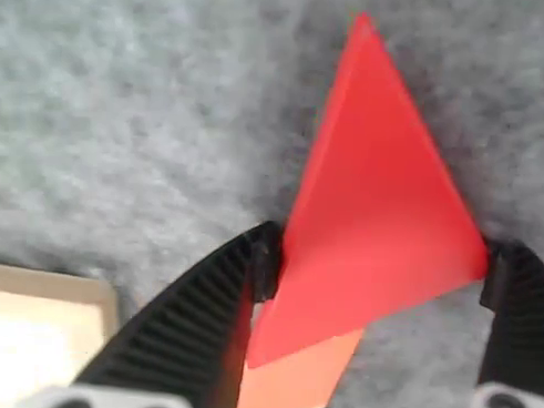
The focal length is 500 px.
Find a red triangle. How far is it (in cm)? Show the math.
Location: (382, 238)
Endpoints: (301, 188), (484, 249)
Span in pixels = sqrt((484 - 301)**2 + (249 - 188)**2) = 193 px
True span ~ 4.4 cm
Distance from the camera = focal length * true span / span in pixels = 500 * 4.4 / 193 = 11.4 cm
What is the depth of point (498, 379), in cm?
8.0
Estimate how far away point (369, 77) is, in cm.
9.4
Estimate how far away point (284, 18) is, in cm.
9.2
